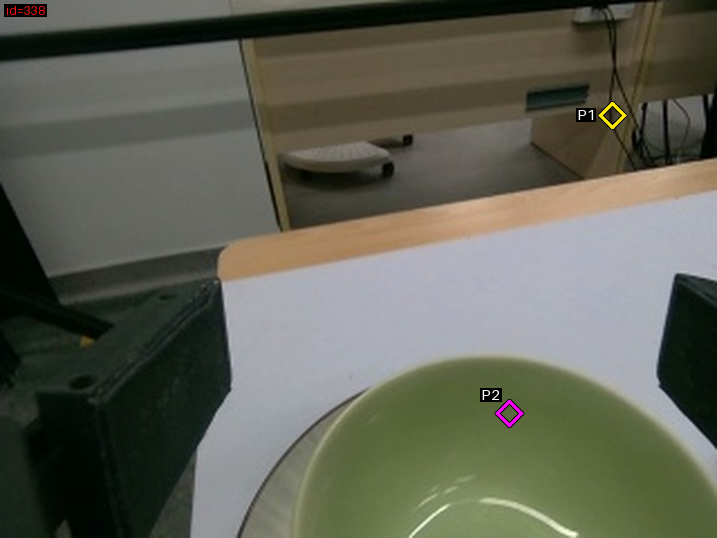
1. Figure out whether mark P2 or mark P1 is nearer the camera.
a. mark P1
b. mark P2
b
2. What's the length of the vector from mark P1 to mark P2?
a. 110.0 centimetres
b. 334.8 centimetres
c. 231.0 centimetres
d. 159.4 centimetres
d
